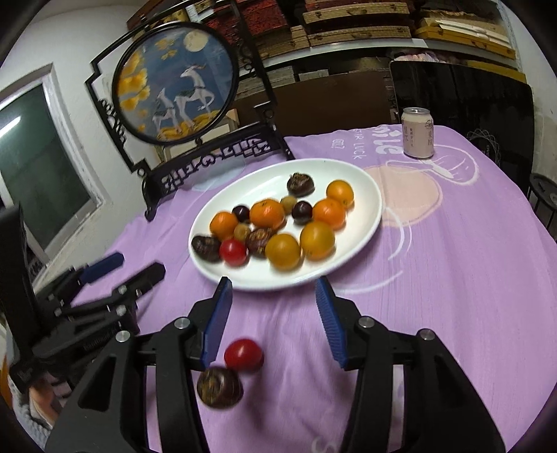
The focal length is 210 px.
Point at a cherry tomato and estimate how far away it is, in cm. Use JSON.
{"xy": [233, 250], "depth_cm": 23.6}
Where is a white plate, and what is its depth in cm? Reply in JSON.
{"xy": [265, 183], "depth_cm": 37.0}
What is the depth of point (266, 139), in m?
0.49
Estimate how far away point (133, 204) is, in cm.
119.8
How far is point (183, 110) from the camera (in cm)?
40.1
